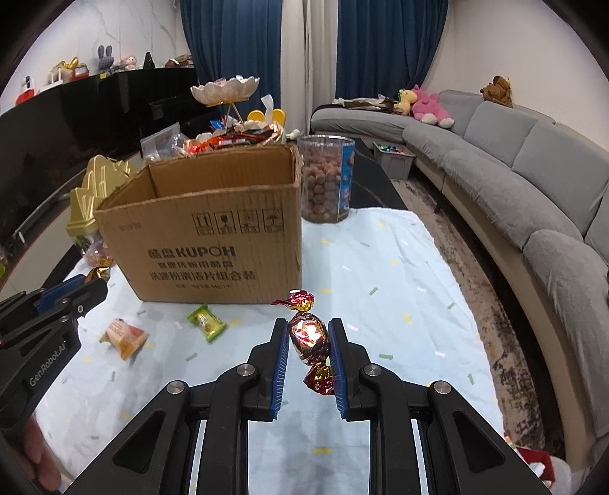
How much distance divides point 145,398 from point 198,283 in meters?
0.150

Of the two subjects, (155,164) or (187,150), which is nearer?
(155,164)

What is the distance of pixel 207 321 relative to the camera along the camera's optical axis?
0.244 metres

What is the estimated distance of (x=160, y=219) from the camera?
185mm

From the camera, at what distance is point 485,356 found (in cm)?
20.8

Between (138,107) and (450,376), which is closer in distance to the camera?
(450,376)

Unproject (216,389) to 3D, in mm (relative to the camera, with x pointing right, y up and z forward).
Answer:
(-29, -40, 63)

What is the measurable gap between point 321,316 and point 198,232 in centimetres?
16.1

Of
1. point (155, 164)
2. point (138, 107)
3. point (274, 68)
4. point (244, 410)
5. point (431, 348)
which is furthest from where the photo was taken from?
point (274, 68)

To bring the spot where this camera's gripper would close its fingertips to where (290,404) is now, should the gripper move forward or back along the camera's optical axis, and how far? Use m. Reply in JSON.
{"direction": "forward", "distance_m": 0.060}

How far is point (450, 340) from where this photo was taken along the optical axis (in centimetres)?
22.8

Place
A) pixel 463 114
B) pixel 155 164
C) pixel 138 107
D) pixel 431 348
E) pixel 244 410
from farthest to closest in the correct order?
pixel 463 114
pixel 138 107
pixel 155 164
pixel 431 348
pixel 244 410

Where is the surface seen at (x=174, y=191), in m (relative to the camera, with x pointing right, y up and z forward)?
(-0.208, 0.109, 0.311)

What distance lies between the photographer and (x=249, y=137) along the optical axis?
47.1 centimetres

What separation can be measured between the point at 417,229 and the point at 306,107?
2.330m

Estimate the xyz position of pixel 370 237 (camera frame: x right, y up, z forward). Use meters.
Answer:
(0.102, 0.041, 0.375)

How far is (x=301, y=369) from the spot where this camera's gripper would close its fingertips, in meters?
0.113

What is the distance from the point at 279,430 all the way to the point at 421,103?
2541 millimetres

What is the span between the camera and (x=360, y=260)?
335 mm

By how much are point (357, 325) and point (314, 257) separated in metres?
0.125

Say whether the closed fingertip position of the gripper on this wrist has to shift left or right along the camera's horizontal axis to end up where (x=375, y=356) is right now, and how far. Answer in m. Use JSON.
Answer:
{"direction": "right", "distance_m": 0.069}

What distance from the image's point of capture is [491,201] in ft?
2.166

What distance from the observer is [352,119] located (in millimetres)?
1574

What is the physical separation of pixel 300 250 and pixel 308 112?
246.8 centimetres

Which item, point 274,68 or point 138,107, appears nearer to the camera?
point 138,107

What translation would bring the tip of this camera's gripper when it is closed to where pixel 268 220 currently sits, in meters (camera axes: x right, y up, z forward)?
(-0.035, 0.072, 0.066)

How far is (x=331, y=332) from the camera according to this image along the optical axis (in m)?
0.103
